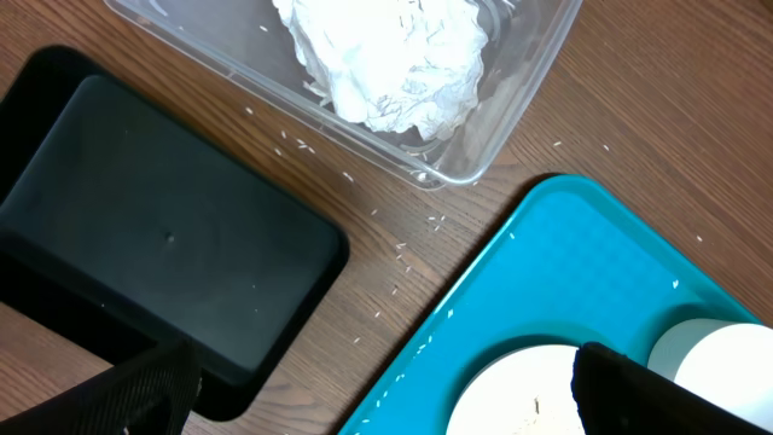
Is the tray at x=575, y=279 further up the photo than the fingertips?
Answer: Yes.
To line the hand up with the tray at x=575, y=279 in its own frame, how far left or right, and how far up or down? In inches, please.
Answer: It's 6.8 in right and 5.4 in down.
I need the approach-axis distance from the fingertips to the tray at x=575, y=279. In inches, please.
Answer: It's 9.0 in.
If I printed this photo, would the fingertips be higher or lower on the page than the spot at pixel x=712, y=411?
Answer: In the photo, the fingertips appear higher than the spot at pixel x=712, y=411.
